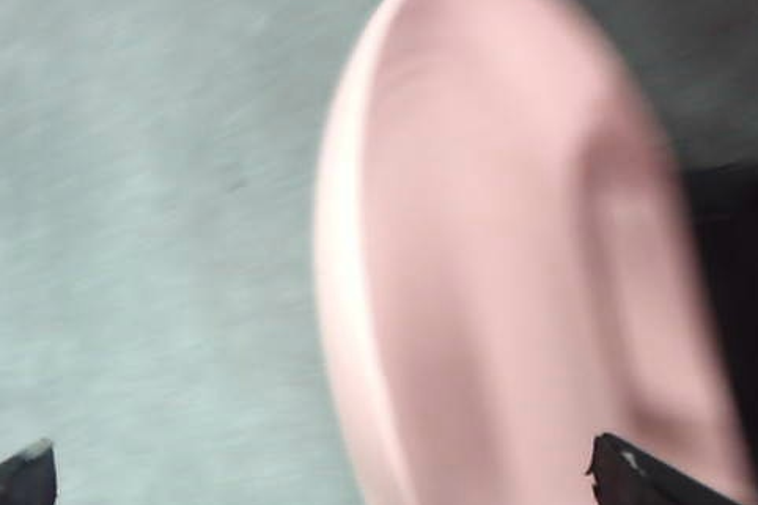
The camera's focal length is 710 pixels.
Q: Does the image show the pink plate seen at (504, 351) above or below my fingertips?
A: Above
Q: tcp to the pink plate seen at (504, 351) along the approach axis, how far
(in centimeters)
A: 9.5 centimeters
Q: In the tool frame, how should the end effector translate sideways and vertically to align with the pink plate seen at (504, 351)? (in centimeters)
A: Right: 5.4 centimeters and down: 2.5 centimeters
